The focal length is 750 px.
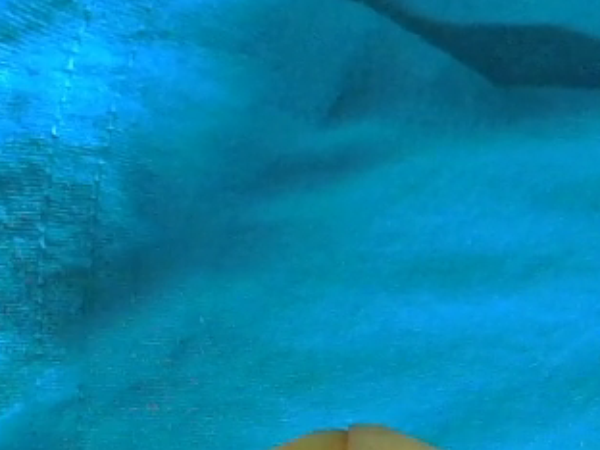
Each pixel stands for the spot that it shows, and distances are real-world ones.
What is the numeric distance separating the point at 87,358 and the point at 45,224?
0.022 meters

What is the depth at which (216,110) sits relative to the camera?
0.346 ft

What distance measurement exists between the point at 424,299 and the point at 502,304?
16mm

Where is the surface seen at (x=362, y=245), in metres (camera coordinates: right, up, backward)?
(0.010, -0.003, -0.122)

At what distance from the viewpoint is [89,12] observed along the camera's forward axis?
9.6 centimetres

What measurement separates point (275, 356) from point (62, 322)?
1.36 inches

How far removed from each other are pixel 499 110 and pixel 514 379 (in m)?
0.054

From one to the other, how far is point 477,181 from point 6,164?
0.071 metres

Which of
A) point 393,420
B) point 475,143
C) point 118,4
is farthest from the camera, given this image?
point 393,420

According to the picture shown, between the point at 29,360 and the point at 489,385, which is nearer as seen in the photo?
the point at 29,360

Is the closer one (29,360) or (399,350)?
(29,360)

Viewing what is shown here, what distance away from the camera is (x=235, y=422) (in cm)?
12.9

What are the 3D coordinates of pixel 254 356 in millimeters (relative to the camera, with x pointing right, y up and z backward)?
(-7, -21, -124)

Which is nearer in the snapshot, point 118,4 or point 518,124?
point 118,4

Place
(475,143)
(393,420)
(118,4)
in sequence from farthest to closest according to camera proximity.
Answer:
(393,420), (475,143), (118,4)

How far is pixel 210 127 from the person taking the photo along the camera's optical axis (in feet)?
0.350

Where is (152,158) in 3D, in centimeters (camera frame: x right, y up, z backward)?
(-2.1, 0.9, -10.7)

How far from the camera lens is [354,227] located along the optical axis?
0.120m

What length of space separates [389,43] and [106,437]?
0.250 ft

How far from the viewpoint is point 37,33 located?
3.74 inches

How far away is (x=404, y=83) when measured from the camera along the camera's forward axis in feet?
0.367

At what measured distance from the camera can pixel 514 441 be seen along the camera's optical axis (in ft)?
0.486

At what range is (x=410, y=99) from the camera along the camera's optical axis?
4.43 inches
